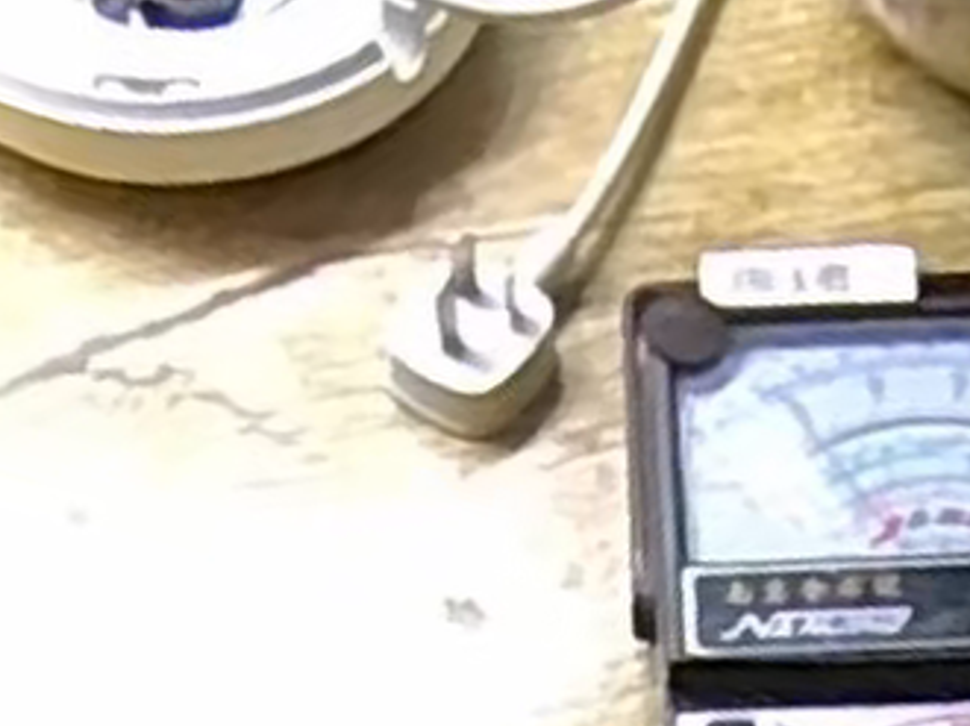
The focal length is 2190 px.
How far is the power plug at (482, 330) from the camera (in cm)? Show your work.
Endpoints: (472, 241), (472, 442)
Actual size ≈ 4.5 cm
Size in pixels = 442 - 241 = 201 px
Distance from the camera = focal length × actual size / size in pixels = 2190 × 4.5 / 201 = 49.0 cm
